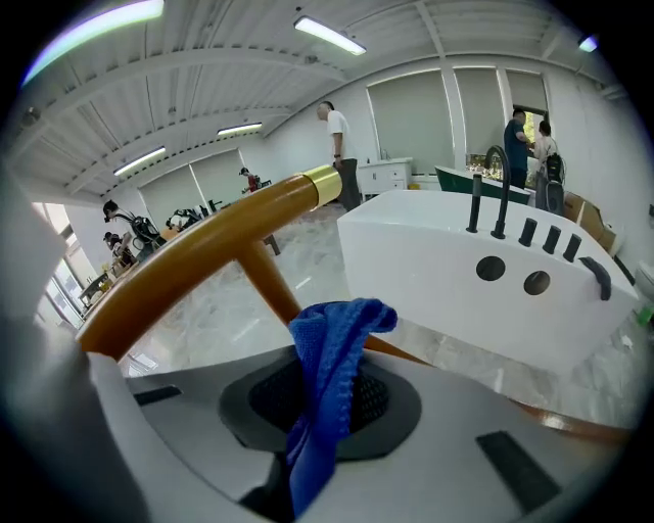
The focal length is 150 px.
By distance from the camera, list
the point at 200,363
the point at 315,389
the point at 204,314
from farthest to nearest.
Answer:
the point at 204,314, the point at 200,363, the point at 315,389

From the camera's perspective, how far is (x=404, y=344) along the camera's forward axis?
2.427 ft

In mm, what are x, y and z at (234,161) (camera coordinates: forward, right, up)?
(3834, -2762, 3382)

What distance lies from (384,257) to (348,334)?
703 millimetres

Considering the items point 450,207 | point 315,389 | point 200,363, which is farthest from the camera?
point 200,363

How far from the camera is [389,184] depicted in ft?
8.840

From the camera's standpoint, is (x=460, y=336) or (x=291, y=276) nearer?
(x=460, y=336)

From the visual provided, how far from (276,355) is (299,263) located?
1.640 metres

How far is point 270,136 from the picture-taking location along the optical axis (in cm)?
394.8

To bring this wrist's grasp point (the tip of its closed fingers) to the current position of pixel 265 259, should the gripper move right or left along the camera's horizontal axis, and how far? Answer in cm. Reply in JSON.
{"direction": "left", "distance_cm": 2.9}

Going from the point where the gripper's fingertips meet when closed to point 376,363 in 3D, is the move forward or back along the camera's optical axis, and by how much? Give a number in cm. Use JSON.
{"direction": "back", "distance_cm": 3.1}

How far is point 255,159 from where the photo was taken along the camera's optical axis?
457.6 centimetres

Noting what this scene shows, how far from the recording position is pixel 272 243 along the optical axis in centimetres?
191.8

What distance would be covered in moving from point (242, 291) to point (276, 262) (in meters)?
0.543

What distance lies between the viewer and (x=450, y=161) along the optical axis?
2.115m

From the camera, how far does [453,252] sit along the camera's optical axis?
1.573ft

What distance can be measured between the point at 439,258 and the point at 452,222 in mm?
156

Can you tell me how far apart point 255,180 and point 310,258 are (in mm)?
3772

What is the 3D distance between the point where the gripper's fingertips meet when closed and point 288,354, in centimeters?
2.5

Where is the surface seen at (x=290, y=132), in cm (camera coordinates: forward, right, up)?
(350.8, -94.3, 396.0)

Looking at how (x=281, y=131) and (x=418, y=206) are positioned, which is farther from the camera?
(x=281, y=131)

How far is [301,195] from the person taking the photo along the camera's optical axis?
0.094 m

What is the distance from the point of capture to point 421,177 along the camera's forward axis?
8.470ft

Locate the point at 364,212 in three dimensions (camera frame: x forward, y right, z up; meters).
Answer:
(0.782, 0.215, 0.309)

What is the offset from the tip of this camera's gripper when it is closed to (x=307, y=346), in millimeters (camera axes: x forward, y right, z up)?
(-27, -2, 12)

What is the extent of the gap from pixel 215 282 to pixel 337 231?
73.87 inches

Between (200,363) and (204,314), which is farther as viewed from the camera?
(204,314)
